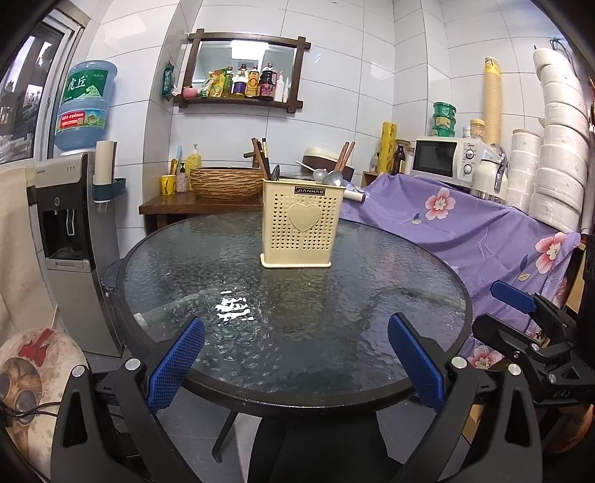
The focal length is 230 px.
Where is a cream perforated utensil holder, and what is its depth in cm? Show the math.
Position in the image: (298, 223)
Edges: (263, 223), (336, 226)
Size in the image = sqrt((336 - 263)**2 + (226 - 223)**2) = 73 px
Physical size ~ 13.2 cm
Distance = focal length * physical size / size in the image = 230 * 13.2 / 73 = 41.6 cm
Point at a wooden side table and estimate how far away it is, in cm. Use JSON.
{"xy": [193, 203], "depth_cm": 89.2}
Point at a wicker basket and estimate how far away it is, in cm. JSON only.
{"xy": [227, 182], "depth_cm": 90.3}
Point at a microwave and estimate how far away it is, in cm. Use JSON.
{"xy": [444, 162], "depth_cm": 90.3}
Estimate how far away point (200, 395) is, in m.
0.170
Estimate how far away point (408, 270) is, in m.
0.466
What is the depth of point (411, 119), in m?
1.184
